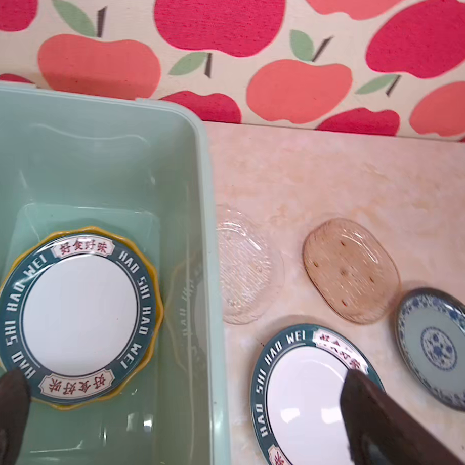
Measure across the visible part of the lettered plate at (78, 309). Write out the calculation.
Actual size ≈ 18.8 cm
Edges: (21, 256), (134, 374)
Apparent size = √((134 − 21)² + (374 − 256)²) = 163 px
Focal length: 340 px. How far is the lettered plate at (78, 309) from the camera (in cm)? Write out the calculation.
Distance from the camera = focal length × actual size ÷ apparent size = 340 × 18.8 ÷ 163 = 39.2 cm
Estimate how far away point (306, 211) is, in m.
0.566
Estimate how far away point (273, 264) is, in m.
0.508
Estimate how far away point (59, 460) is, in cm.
35.3
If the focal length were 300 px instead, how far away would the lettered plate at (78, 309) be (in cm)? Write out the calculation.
Distance from the camera = focal length × actual size ÷ apparent size = 300 × 18.8 ÷ 163 = 34.6 cm
